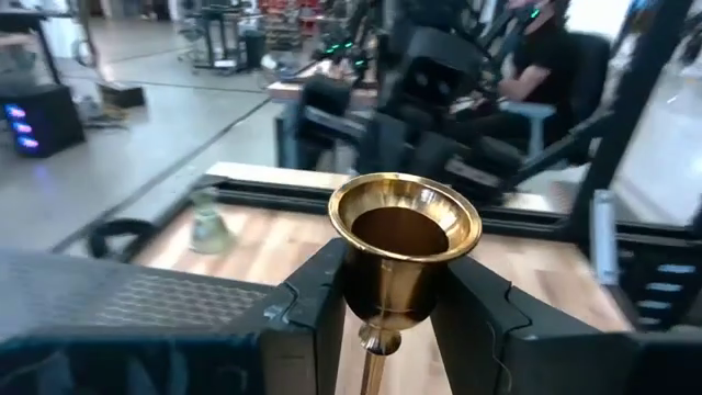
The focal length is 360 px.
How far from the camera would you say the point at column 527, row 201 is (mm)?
737 mm
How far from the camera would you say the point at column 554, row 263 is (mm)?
577 mm
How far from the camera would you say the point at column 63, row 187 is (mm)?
2479 mm
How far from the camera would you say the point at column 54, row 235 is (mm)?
2000 mm
